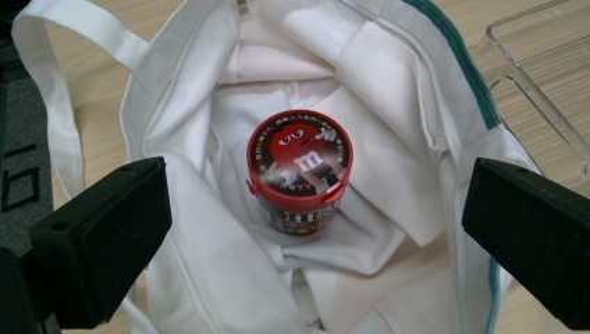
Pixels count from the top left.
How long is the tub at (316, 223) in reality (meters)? About 0.086 m.
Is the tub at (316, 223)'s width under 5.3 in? Yes
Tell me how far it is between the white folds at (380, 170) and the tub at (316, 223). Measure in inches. It's about 3.1 in.
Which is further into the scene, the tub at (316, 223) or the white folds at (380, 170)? The white folds is deeper.
